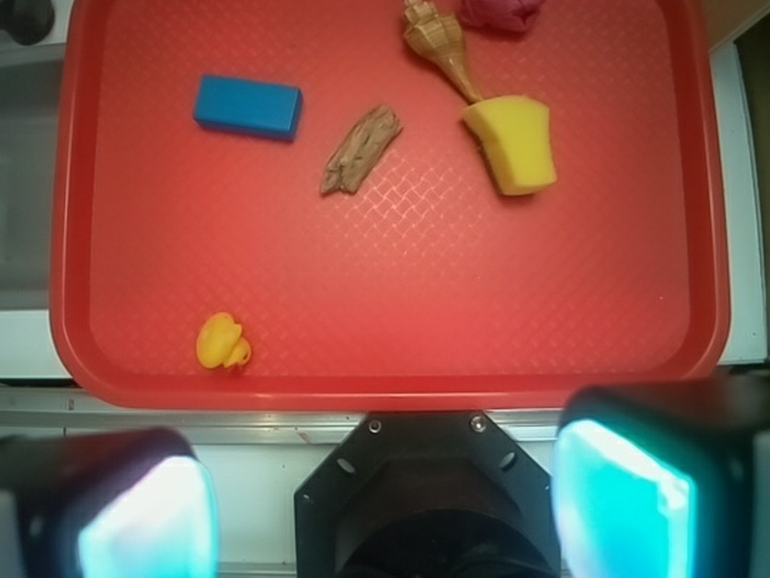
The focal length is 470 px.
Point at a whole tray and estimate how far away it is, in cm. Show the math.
Position in the image: (384, 384)
Endpoints: (56, 176), (717, 176)
Size in pixels = 717 - 56 = 661 px
Actual size ≈ 40.6 cm
Distance = focal length × actual size / size in pixels = 470 × 40.6 / 661 = 28.9 cm
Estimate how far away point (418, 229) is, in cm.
28.8
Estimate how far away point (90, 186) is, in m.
0.280
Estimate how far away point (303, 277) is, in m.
0.284
